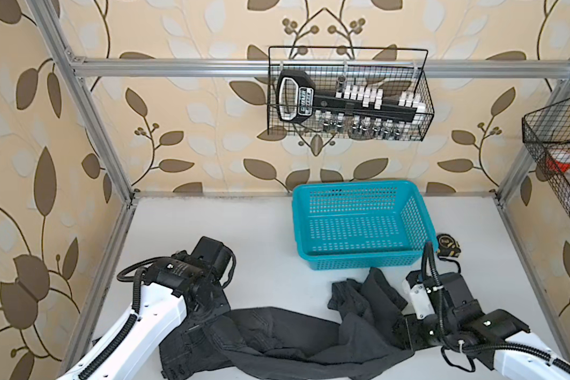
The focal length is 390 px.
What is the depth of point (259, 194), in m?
1.25
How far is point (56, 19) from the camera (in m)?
0.86
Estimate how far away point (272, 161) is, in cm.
117.3
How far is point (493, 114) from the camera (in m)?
1.05
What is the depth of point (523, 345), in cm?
53.2
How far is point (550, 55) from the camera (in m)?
0.93
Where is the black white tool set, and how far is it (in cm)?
(297, 100), 86.5 cm
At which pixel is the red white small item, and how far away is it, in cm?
(561, 162), 82.3 cm
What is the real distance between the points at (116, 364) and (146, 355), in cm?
4.8
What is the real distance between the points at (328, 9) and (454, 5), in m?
0.27
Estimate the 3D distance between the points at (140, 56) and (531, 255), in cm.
118.0
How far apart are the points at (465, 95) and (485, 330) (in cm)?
65.1
